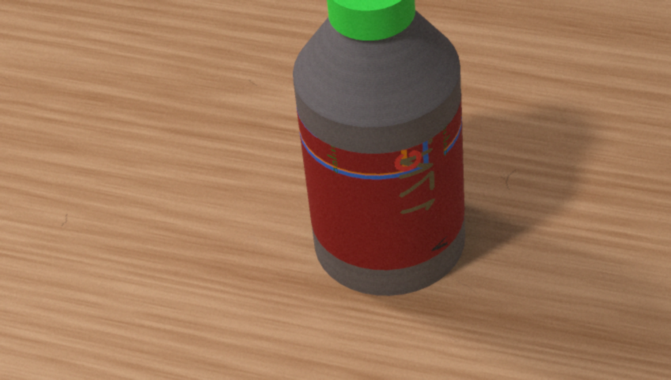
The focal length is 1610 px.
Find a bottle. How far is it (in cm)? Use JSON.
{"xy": [382, 146], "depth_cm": 55.8}
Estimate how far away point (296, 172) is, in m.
0.665
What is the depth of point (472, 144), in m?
0.668
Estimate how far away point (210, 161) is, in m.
0.673
